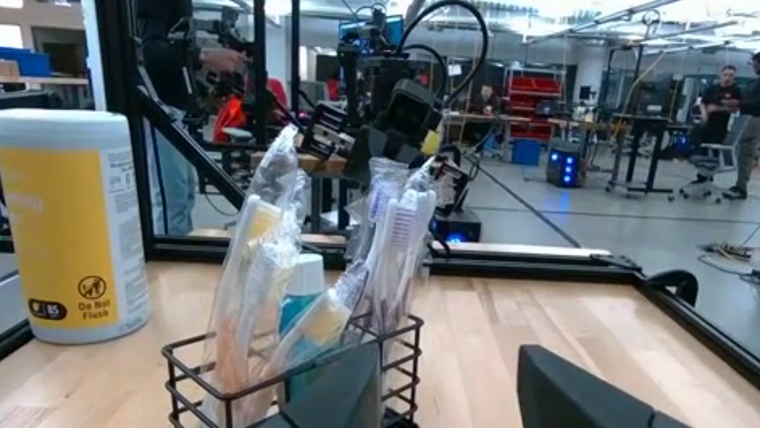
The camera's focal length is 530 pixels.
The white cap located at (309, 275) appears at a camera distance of 29 cm.
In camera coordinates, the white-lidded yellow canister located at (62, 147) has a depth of 44 cm.
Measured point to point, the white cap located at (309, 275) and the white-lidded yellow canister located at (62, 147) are 31 cm apart.
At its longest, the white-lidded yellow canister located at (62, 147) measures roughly 21 cm.
